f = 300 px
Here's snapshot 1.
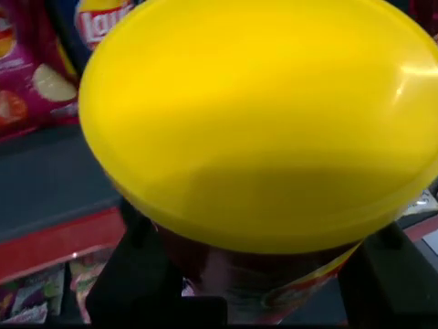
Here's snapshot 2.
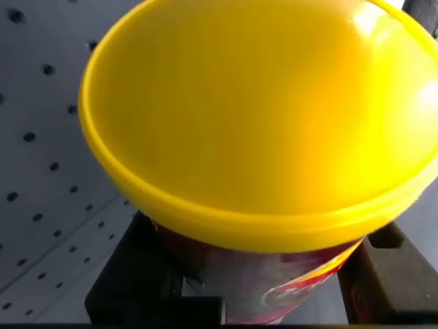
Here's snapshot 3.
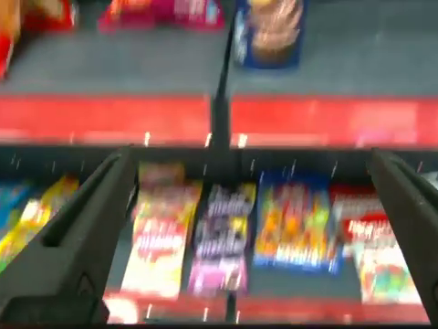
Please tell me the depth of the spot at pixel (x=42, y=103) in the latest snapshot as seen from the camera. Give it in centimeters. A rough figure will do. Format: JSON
{"answer_cm": 28}
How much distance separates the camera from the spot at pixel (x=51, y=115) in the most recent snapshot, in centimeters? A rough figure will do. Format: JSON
{"answer_cm": 28}
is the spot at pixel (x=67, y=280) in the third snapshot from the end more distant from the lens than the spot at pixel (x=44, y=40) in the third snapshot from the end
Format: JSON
{"answer": true}
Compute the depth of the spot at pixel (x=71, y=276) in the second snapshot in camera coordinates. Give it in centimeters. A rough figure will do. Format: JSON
{"answer_cm": 25}
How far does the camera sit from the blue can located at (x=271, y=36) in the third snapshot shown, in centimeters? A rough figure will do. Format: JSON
{"answer_cm": 25}
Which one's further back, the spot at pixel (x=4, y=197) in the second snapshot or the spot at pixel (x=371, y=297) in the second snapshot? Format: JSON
{"answer": "spot at pixel (x=4, y=197) in the second snapshot"}
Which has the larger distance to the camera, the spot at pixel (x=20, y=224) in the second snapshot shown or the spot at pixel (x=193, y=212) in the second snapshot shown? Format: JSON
{"answer": "spot at pixel (x=20, y=224) in the second snapshot shown"}
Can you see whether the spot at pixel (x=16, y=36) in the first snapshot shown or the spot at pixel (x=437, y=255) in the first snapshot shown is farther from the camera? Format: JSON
{"answer": "spot at pixel (x=437, y=255) in the first snapshot shown"}
